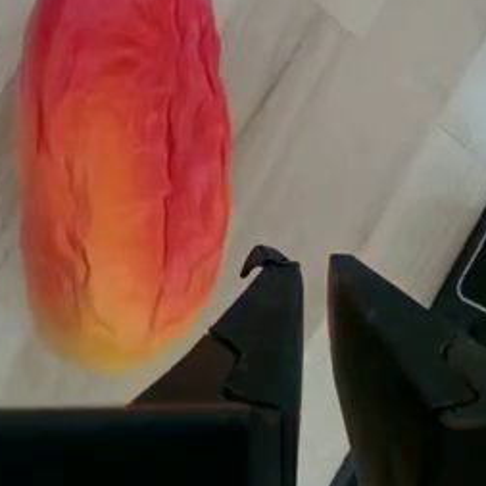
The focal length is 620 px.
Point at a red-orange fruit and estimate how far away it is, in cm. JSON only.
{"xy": [125, 177], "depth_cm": 14.3}
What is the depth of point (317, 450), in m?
0.243
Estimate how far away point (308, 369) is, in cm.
23.6
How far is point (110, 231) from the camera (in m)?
0.144
